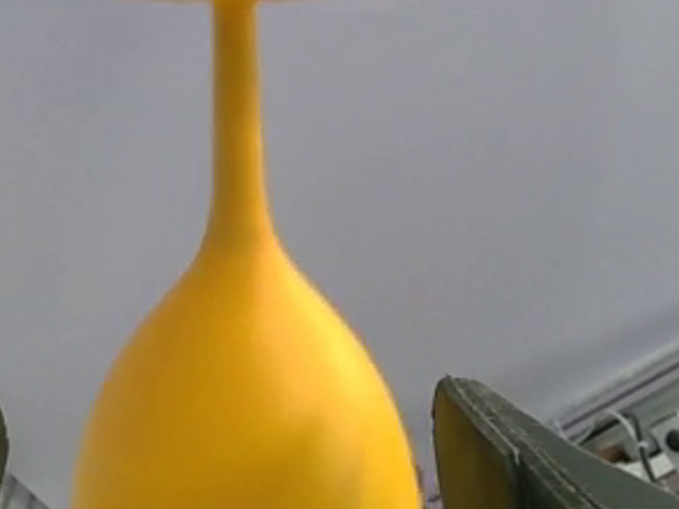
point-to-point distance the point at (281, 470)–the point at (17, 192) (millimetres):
694
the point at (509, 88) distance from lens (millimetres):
774
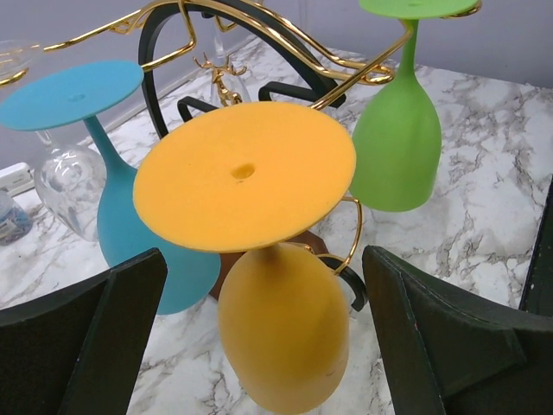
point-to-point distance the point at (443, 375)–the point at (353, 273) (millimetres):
226
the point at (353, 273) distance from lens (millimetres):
303
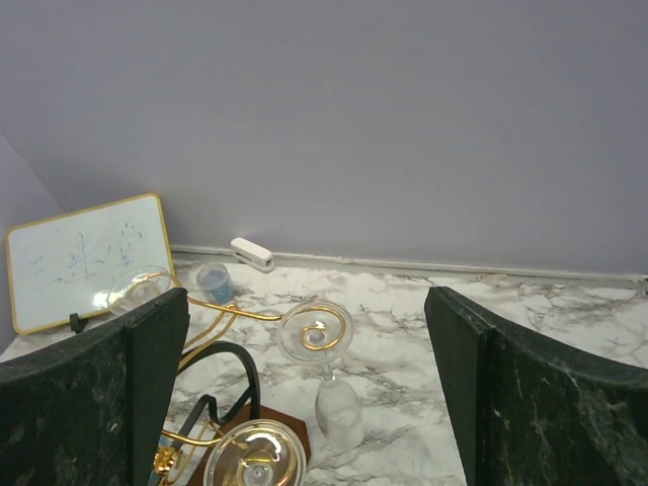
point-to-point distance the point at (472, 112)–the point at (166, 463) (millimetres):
545
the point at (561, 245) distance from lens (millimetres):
669
